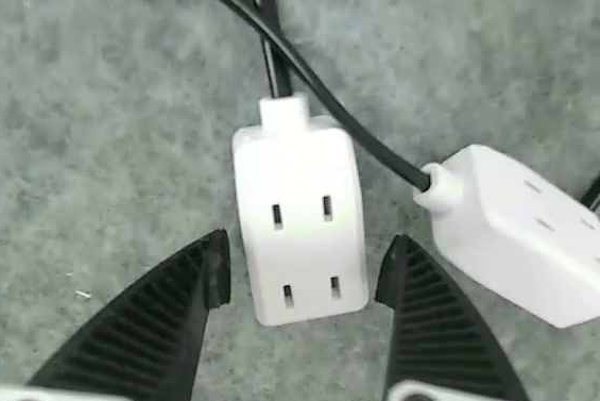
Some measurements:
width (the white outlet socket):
3.0 cm.
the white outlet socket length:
5.8 cm.
